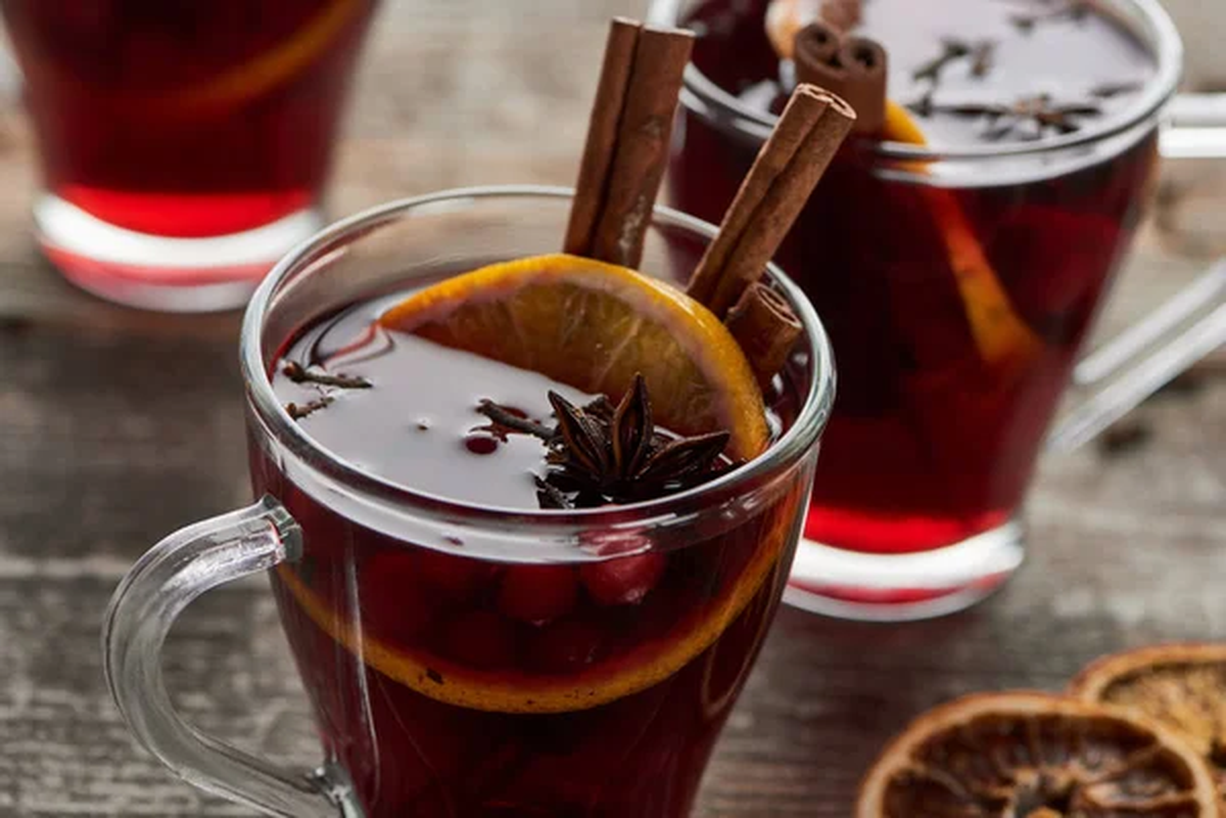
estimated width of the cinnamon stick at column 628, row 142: 1.2 centimeters
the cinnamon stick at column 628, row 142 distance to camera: 43.6 centimeters
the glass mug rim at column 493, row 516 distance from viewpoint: 37.9 centimeters
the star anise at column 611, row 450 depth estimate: 39.6 centimeters
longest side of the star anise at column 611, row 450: 3.5 centimeters
